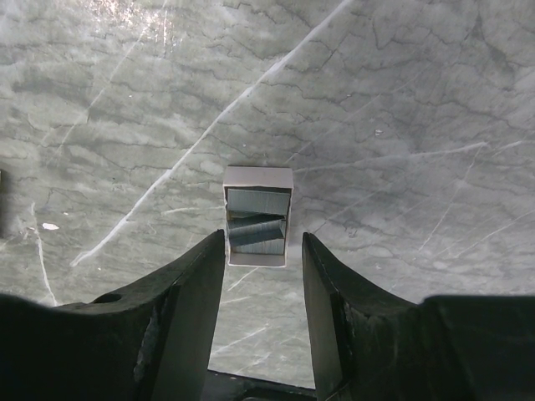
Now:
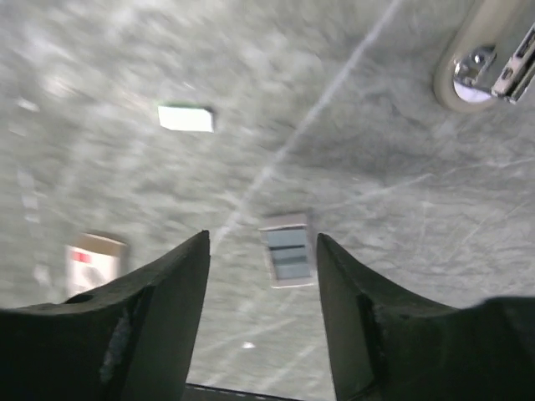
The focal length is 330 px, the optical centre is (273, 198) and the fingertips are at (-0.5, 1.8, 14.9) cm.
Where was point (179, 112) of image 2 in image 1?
out of view
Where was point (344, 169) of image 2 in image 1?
[368, 112]
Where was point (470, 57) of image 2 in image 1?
out of view
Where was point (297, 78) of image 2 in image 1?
out of view
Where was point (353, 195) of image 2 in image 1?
[368, 155]
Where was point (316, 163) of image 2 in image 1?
[326, 95]
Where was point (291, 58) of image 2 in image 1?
out of view
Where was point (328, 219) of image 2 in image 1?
[323, 182]
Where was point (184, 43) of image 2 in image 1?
out of view
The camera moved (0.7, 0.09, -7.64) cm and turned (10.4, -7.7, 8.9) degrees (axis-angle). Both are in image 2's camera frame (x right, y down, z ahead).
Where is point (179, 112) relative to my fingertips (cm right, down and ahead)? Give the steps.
In image 1: out of view, so can't triangulate
Depth by eye ~ 19.0 cm
Right of the camera = (x - centre x) * depth / focal length = (179 - 273) * 19.0 / 330 = -5.4 cm
Down from the camera = (y - centre y) * depth / focal length = (112 - 198) * 19.0 / 330 = -5.0 cm
From the fingertips = (right, down, depth) - fingertips = (-5.4, -5.0, 19.0) - (-0.5, 1.8, 14.9) = (-4.9, -6.8, 4.1) cm
Is that point where the fingertips would close? no
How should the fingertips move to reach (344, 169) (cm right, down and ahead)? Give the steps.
In image 1: (368, 112)
Lens distortion: small
Without the rotation = (368, 112) rotated by (-10.4, 7.7, -8.9) degrees = (404, 154)
Disparity in x = 404 - 344 = 60 px
Pixels from centre = 404 - 273 = 131 px
Depth = (focal length * move right - pixels from centre * move ahead) / disparity = (330 * 0.7 - 131 * (-7.64)) / 60 = (231 - (-1000.84)) / 60 = 1231.84 / 60 = 20.5 cm
Right of the camera = (x - centre x) * depth / focal length = (344 - 273) * 20.5 / 330 = 4.4 cm
Down from the camera = (y - centre y) * depth / focal length = (169 - 198) * 20.5 / 330 = -1.8 cm
From the fingertips = (right, down, depth) - fingertips = (4.4, -1.8, 20.5) - (-0.5, 1.8, 14.9) = (4.9, -3.6, 5.6) cm
Is that point where the fingertips would close? no
